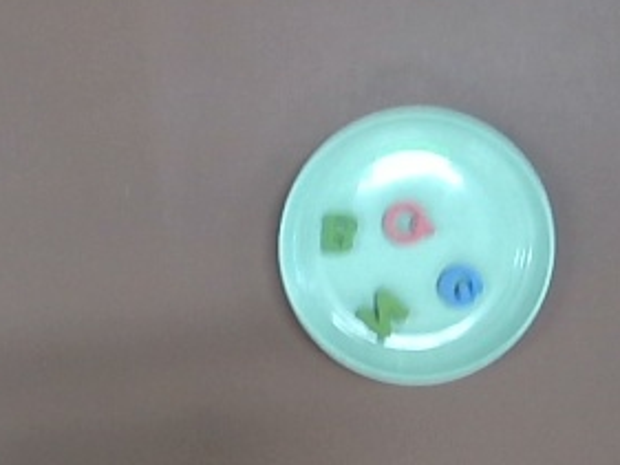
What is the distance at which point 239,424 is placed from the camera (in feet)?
2.140

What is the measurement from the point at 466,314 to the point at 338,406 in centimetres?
11.9

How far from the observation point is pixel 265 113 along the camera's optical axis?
0.635 m

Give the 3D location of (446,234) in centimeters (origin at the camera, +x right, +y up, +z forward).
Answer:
(10.1, -0.1, 63.7)

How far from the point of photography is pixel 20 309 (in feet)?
2.128

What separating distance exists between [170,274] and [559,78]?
32.2 cm

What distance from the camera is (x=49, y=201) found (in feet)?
2.106

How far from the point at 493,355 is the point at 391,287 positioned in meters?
0.088

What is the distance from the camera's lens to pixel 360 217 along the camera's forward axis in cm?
63.7

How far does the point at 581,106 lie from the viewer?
63.0cm

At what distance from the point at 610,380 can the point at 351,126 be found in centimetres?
27.0

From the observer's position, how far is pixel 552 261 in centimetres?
61.7

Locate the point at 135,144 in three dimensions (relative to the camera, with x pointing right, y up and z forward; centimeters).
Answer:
(-13.1, 6.6, 63.8)

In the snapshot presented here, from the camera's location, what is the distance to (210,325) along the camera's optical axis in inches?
25.48

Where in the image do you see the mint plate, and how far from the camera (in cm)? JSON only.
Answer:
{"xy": [420, 153], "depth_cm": 63.3}
